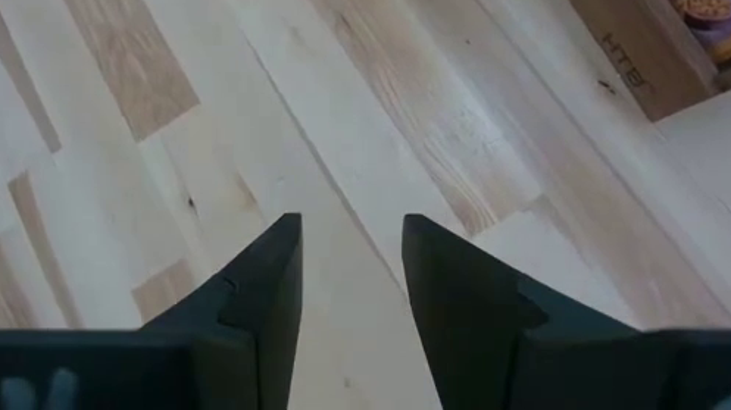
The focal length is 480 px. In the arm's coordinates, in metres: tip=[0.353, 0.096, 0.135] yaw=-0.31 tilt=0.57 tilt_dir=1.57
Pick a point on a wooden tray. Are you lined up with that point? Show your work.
Wooden tray: at (664, 63)
Going straight down, the gripper lands at: (380, 233)
Offset right in the picture ≈ 0.131 m
Offset up in the picture ≈ 0.077 m
Picture right, in the arm's axes = (cos(yaw), sin(yaw)) = (cos(-0.31), sin(-0.31)) = (0.952, -0.305)
Picture up, in the arm's axes = (-sin(yaw), cos(yaw)) = (0.305, 0.952)
Move = offset right · picture right + offset up · picture up = 0.131 · (0.952, -0.305) + 0.077 · (0.305, 0.952) = (0.148, 0.033) m
Target = tip + move = (0.353, 0.096) + (0.148, 0.033) = (0.501, 0.129) m
Distance to move = √(0.148² + 0.033²) = 0.152 m
Lined up (within 0.02 m)? 0.152 ≥ 0.02, so no
